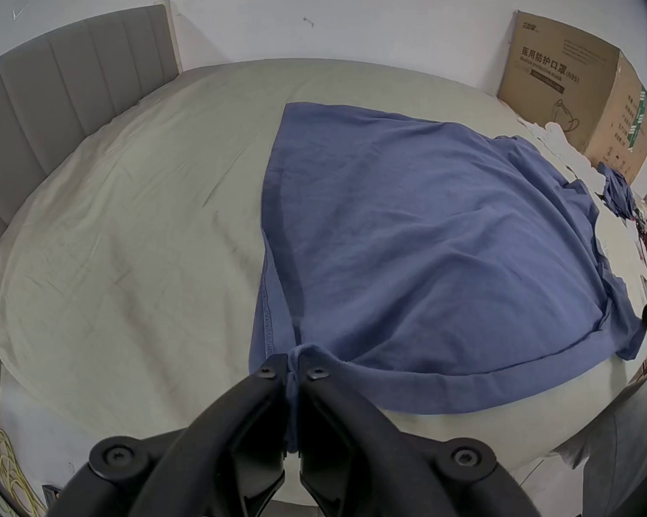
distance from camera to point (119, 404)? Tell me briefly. 0.115 m or so.
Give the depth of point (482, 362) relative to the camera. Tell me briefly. Around 0.159 m.
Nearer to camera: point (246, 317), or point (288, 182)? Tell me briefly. The nearer one is point (246, 317).
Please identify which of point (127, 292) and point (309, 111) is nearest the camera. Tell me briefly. Point (127, 292) is nearer the lens.
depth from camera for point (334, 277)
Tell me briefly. Around 0.196 m.
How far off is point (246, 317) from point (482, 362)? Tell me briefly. About 0.188 m apart.
